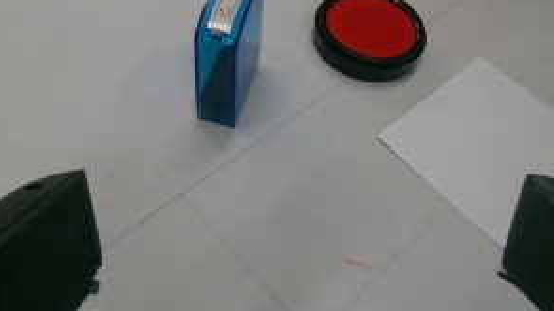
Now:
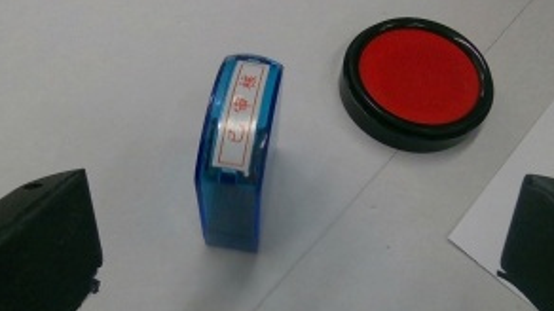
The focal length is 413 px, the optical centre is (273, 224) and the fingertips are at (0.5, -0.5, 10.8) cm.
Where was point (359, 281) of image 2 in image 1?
[307, 155]
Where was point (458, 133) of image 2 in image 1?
[395, 65]
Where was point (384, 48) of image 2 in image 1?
[346, 5]
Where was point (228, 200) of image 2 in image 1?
[215, 59]
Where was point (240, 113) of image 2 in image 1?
[229, 0]
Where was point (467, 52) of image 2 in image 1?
[409, 13]
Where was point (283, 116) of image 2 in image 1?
[266, 46]
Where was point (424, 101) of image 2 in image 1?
[371, 41]
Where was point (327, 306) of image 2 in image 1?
[281, 167]
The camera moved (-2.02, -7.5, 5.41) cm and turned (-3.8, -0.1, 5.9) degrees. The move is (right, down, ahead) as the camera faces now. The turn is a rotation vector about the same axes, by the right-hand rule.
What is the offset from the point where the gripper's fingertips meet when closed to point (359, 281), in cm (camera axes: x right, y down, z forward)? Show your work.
In image 1: (307, 155)
Lens distortion: small
Without the rotation = (307, 155) rotated by (3.8, 0.1, -5.9) degrees = (299, 123)
Disparity in y = 123 − 281 = -158 px
Pixels from centre = 123 − 224 = -101 px
Depth = (focal length × move down − pixels from centre × move ahead) ÷ disparity = (413 × (-7.5) − (-101) × 5.41) ÷ (-158) = (-3097.5 − (-546.41)) ÷ (-158) = -2551.09 ÷ (-158) = 16.1 cm
Right of the camera = (x − centre x) × depth ÷ focal length = (359 − 273) × 16.1 ÷ 413 = 3.4 cm
Down from the camera = (y − centre y) × depth ÷ focal length = (281 − 224) × 16.1 ÷ 413 = 2.2 cm
From the fingertips = (right, down, depth) − fingertips = (3.4, 2.2, 16.1) − (0.5, -0.5, 10.8) = (2.9, 2.7, 5.3) cm
Between the fingers? no
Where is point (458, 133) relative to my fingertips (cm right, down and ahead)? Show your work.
In image 1: (395, 65)
Lens distortion: small
Without the rotation = (395, 65) rotated by (3.8, 0.1, -5.9) degrees = (380, 20)
Disparity in y = 20 − 133 = -113 px
Pixels from centre = 20 − 224 = -204 px
Depth = (focal length × move down − pixels from centre × move ahead) ÷ disparity = (413 × (-7.5) − (-204) × 5.41) ÷ (-113) = (-3097.5 − (-1103.64)) ÷ (-113) = -1993.86 ÷ (-113) = 17.6 cm
Right of the camera = (x − centre x) × depth ÷ focal length = (458 − 273) × 17.6 ÷ 413 = 7.9 cm
Down from the camera = (y − centre y) × depth ÷ focal length = (133 − 224) × 17.6 ÷ 413 = -3.9 cm
From the fingertips = (right, down, depth) − fingertips = (7.9, -3.9, 17.6) − (0.5, -0.5, 10.8) = (7.4, -3.4, 6.8) cm
Between the fingers? no
